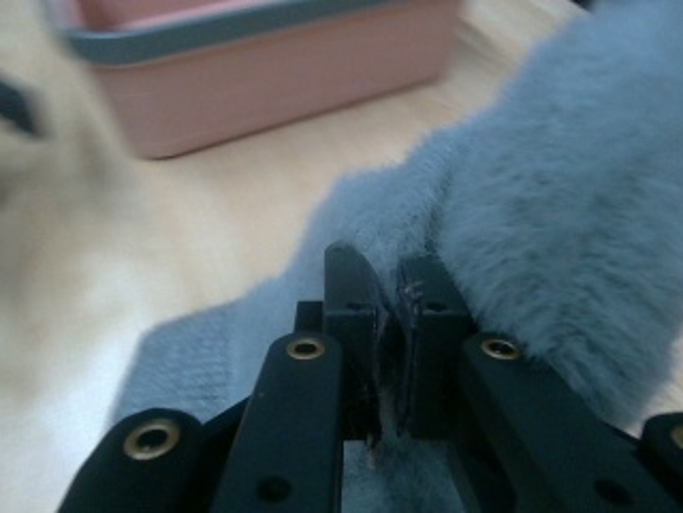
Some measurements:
Give a pixel on a fuzzy sock, and its distance along the optical axis in centimetres.

(570, 201), 8.7 cm

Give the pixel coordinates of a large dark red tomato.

There isn't a large dark red tomato in this view.

For the log: distance between the spot at (297, 172) and the spot at (263, 133)?

Roughly 4.3 cm.

